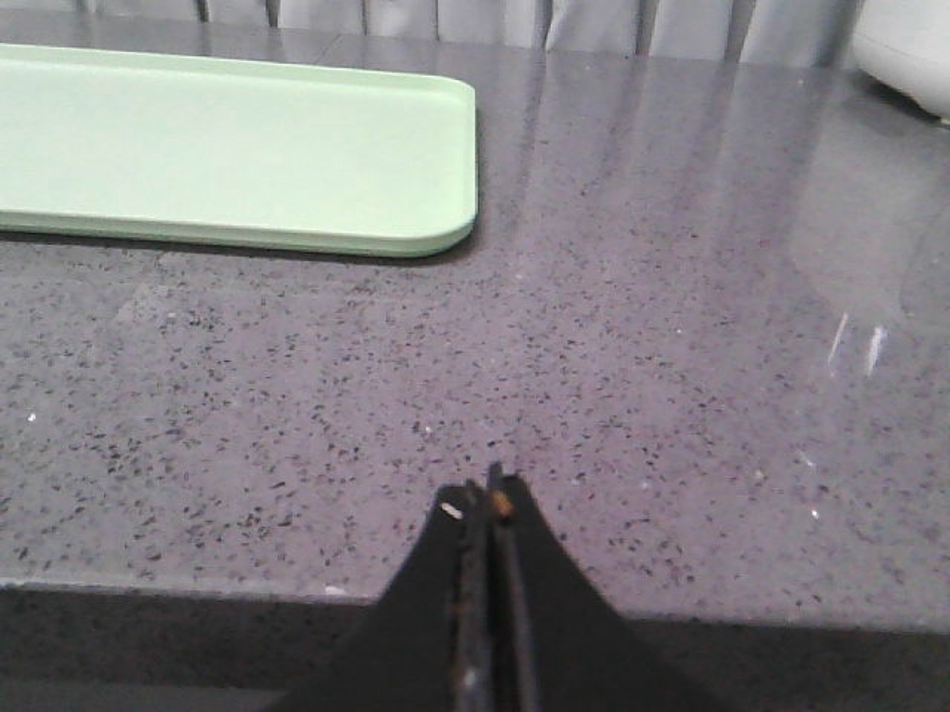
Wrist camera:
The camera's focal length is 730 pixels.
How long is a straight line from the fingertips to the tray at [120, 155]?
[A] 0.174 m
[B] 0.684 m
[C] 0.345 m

[C] 0.345 m

